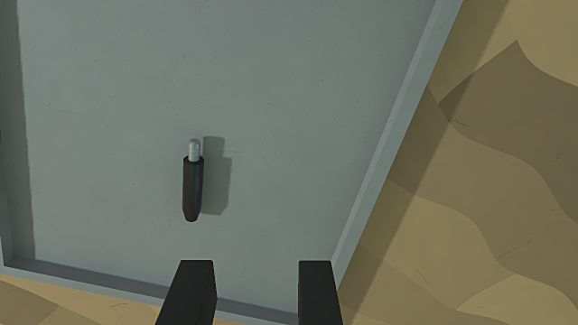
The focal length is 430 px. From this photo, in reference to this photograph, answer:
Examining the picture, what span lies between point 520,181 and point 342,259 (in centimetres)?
9.9

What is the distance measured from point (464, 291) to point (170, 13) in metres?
0.22

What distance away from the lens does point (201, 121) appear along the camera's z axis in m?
0.20

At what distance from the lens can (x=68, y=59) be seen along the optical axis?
0.626 ft

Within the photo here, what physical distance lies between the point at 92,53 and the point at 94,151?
51 mm

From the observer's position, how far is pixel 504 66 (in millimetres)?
186

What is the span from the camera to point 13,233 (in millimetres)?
244

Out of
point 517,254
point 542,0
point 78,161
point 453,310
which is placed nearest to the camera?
point 542,0

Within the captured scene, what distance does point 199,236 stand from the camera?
23.9 centimetres

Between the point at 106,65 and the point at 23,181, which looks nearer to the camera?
the point at 106,65

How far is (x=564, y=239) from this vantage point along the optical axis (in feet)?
0.76

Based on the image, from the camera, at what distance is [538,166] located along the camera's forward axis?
210mm

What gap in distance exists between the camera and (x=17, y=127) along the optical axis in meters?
0.21

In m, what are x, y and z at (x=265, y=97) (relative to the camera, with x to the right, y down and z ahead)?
(-0.011, -0.030, 0.196)

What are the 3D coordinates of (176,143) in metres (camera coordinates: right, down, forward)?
(-0.055, -0.010, 0.210)

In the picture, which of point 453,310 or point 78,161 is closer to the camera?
point 78,161

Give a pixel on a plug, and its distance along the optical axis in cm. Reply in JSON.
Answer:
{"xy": [192, 181], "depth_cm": 20.9}

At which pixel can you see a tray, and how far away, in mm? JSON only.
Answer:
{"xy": [256, 114], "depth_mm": 200}

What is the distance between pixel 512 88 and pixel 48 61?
20.9 centimetres
